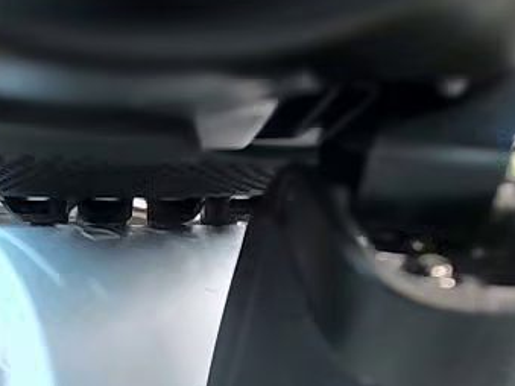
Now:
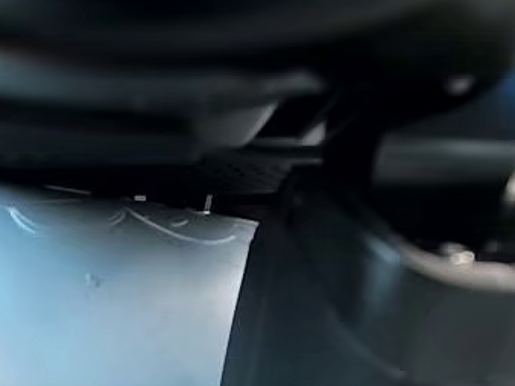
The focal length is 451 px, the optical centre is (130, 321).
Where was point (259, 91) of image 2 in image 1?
on the gripper
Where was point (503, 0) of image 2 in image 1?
on the gripper
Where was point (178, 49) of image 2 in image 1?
on the gripper
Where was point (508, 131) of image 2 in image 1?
on the gripper
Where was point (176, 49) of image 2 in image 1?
on the gripper
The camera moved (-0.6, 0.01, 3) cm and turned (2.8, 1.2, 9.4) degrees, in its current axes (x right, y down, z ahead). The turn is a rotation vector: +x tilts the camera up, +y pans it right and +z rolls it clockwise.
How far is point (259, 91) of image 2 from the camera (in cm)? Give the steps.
Same point in image 1: it moves with the camera, so can't triangulate
Depth by eye ≈ 4.6 cm
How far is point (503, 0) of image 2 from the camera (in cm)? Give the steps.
Same point in image 1: it moves with the camera, so can't triangulate
Depth by eye ≈ 3.8 cm
